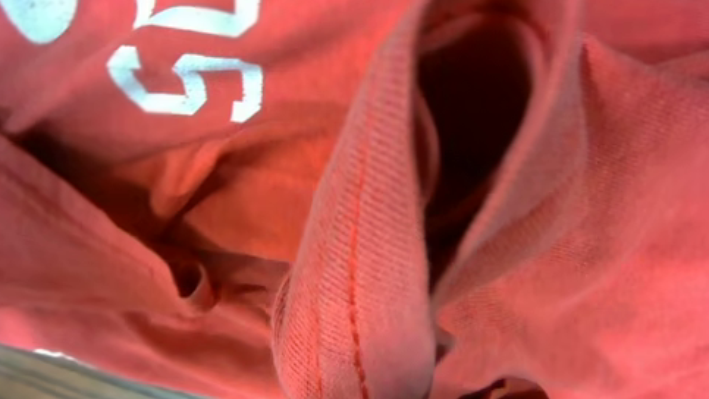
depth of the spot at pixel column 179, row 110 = 0.17 metres
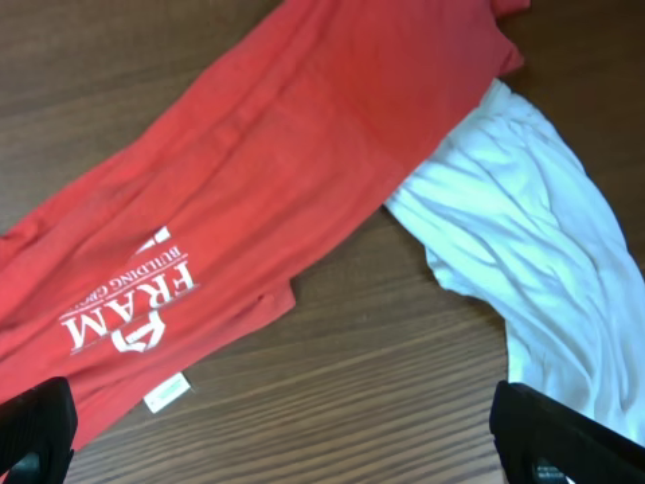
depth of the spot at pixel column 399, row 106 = 0.37 metres
